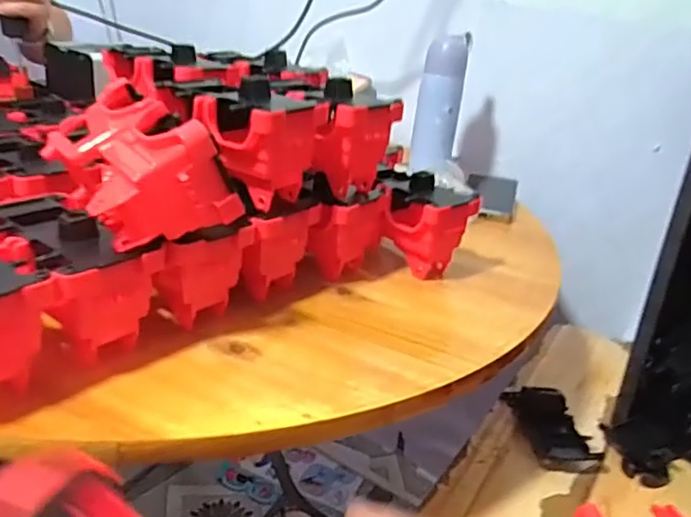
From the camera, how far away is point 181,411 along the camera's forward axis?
415mm

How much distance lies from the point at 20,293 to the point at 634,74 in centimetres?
86.0

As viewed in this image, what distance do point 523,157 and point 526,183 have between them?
0.166 ft

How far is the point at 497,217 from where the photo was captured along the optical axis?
82.5 cm

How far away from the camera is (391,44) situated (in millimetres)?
1139

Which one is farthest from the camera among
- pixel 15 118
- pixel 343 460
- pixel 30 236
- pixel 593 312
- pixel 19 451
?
pixel 343 460

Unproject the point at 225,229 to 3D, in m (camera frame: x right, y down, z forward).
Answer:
(-0.093, -0.022, 0.471)

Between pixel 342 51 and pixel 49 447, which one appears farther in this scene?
pixel 342 51

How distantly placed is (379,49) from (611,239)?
0.545m

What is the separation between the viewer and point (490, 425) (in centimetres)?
72.3

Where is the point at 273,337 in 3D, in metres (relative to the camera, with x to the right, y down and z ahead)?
(-0.060, 0.066, 0.511)

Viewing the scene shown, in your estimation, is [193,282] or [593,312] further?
[593,312]

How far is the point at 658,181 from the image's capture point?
91.4cm

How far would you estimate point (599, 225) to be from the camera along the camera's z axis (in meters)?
1.054

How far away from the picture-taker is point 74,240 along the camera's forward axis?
44.2 cm

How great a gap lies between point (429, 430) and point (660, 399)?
0.691 m

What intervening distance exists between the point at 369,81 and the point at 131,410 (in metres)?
0.872

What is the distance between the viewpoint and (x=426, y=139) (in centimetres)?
91.9

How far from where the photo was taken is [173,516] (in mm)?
1200

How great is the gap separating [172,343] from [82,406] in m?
0.093

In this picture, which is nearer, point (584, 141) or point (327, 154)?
point (327, 154)

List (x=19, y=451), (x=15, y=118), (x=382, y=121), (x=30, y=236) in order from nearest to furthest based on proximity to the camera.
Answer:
1. (x=19, y=451)
2. (x=30, y=236)
3. (x=382, y=121)
4. (x=15, y=118)

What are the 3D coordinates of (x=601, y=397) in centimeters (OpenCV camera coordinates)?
(33.8, 18.4, 80.5)
